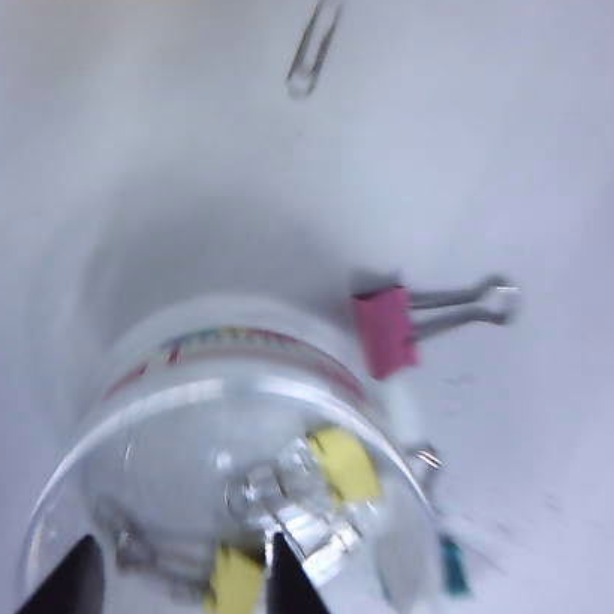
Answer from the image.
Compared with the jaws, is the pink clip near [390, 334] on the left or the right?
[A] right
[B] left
[A]
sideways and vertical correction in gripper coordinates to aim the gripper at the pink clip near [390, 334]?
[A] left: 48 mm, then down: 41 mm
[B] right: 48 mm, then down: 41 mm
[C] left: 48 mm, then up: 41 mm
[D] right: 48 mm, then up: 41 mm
[B]
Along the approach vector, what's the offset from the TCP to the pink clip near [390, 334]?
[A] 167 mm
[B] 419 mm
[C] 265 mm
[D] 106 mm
[D]
